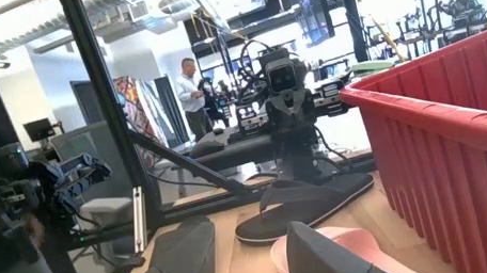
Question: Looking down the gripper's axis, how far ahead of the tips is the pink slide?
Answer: 25.0 cm

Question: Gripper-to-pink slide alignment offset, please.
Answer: Right 14.3 cm, down 15.6 cm

